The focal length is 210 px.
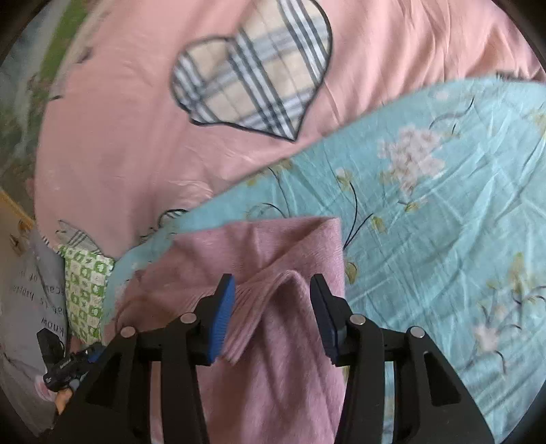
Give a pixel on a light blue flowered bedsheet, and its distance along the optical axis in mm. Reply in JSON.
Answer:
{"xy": [444, 239], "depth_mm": 113}

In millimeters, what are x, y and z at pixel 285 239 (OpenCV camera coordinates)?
(13, 11, 189)

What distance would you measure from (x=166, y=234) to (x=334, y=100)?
31.5cm

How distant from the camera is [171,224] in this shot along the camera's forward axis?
323 mm

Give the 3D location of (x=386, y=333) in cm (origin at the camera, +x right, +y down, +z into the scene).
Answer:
(4.8, 4.4, 7.1)

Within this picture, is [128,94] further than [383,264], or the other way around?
[128,94]

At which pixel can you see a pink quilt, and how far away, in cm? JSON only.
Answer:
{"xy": [119, 137], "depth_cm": 20.4}

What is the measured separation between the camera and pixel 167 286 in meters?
0.258

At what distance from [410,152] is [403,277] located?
0.361ft

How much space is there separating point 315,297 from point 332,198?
0.109 m

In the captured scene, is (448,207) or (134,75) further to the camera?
(134,75)

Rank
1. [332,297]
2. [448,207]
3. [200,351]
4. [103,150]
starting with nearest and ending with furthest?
[200,351] → [332,297] → [448,207] → [103,150]

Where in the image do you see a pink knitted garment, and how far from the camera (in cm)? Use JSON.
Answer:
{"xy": [273, 260], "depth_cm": 18.6}

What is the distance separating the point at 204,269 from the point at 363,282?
168 mm

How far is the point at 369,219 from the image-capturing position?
158 mm

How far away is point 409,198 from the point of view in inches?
5.54

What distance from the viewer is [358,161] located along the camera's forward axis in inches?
7.10

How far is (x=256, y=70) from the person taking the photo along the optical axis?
0.572 feet

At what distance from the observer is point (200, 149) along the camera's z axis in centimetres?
24.2

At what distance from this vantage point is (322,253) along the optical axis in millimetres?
157
